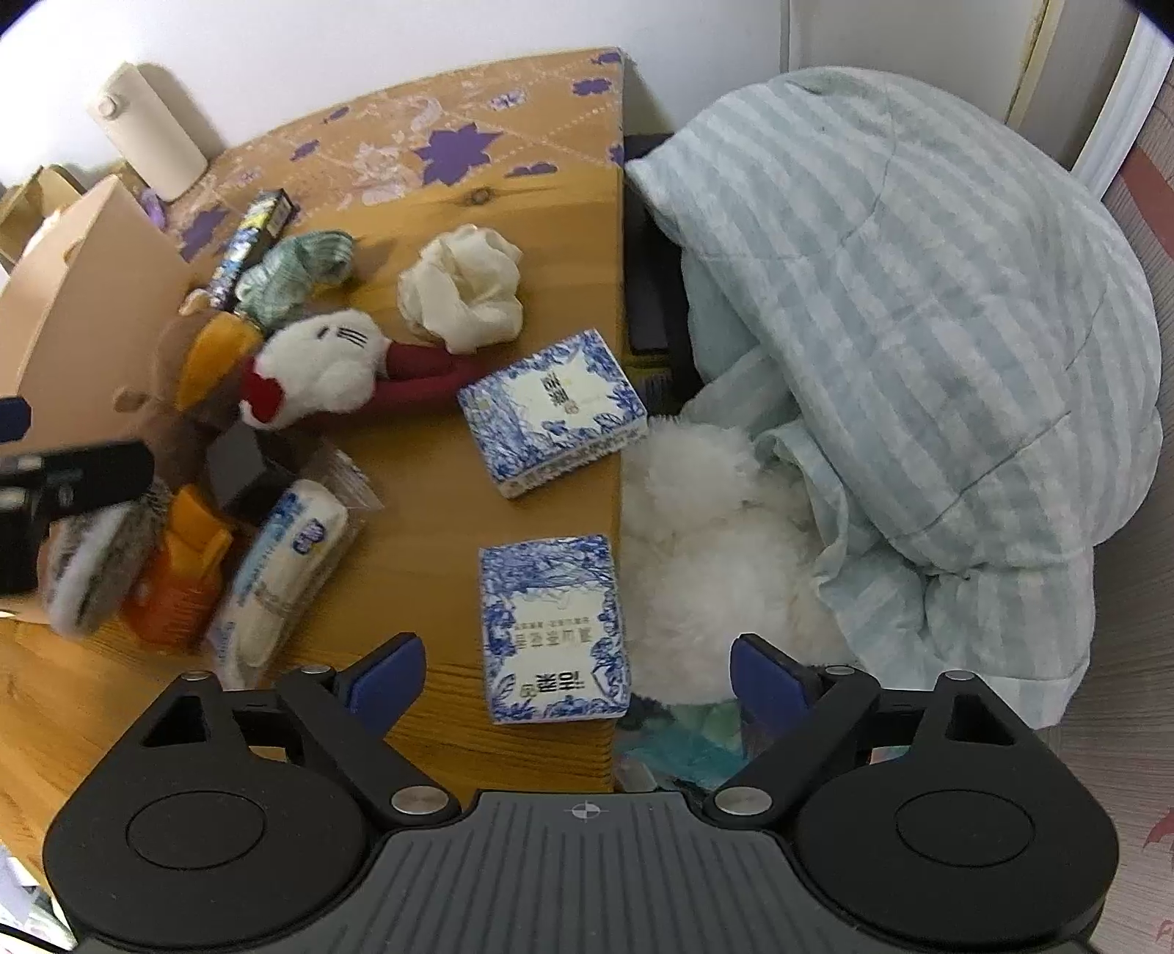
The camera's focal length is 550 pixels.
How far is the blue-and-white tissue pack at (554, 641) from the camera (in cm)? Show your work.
True size ≈ 6.3 cm
Opposite edges: (546, 539), (561, 721)
Apparent size = √((561 − 546)² + (721 − 539)²) = 183 px
Depth = focal length × true size ÷ apparent size = 550 × 6.3 ÷ 183 = 18.9 cm
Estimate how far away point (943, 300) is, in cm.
17.8
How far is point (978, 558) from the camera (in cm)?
18.3
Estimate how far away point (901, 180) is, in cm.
18.7
